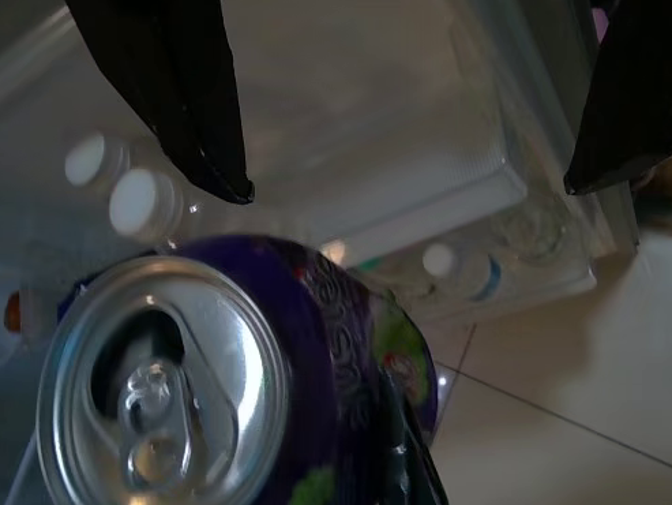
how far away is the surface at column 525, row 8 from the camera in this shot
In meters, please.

0.248

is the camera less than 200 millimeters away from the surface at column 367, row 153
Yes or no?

no

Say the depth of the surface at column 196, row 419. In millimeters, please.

88

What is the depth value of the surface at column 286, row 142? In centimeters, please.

36.8

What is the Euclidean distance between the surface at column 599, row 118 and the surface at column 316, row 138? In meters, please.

0.279

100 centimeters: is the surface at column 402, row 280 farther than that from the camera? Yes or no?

no

